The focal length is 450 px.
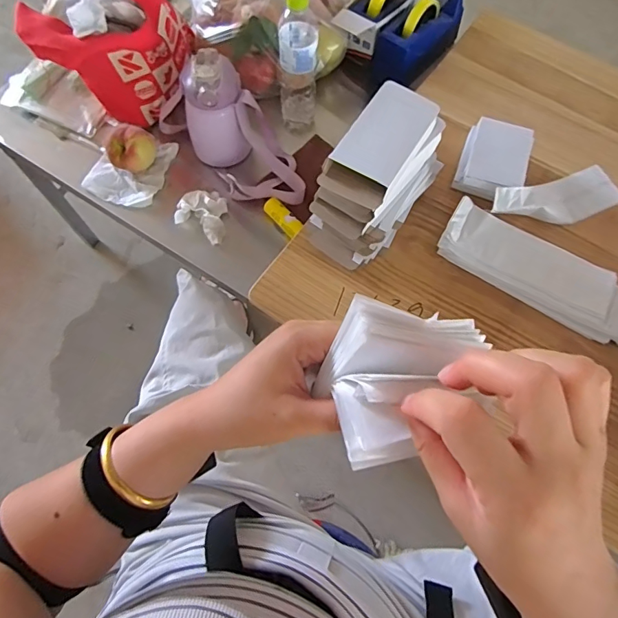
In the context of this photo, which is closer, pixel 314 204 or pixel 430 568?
pixel 430 568

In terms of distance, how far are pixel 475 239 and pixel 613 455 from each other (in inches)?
13.45

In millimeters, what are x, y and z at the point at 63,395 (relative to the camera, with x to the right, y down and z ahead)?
(-648, 228, 1187)

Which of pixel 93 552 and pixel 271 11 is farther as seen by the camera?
pixel 271 11

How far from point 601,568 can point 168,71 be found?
0.880 meters

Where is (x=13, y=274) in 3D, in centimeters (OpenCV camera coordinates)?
(-85.4, -9.8, 129.8)

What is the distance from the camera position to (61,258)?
51.16 inches

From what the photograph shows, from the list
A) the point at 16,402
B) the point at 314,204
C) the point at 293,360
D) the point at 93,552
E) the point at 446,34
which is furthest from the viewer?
the point at 16,402

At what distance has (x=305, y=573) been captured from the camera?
1.348 ft

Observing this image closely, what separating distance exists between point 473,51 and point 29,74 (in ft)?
2.807

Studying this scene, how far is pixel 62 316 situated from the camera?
1.238 m

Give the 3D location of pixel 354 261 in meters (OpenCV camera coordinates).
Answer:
(0.067, -0.070, 0.667)

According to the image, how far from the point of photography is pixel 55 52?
0.671 metres

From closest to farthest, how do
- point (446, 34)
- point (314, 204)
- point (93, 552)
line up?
point (93, 552) → point (314, 204) → point (446, 34)

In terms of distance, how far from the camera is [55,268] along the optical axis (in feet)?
4.212

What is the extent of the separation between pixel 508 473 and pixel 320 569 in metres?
0.302

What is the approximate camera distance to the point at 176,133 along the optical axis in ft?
2.860

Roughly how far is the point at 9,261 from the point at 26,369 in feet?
1.152

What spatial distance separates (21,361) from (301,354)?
3.961ft

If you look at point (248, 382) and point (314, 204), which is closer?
point (248, 382)

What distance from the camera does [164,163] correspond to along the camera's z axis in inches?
32.37

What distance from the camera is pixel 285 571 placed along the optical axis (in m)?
0.408

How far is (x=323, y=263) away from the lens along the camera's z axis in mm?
679
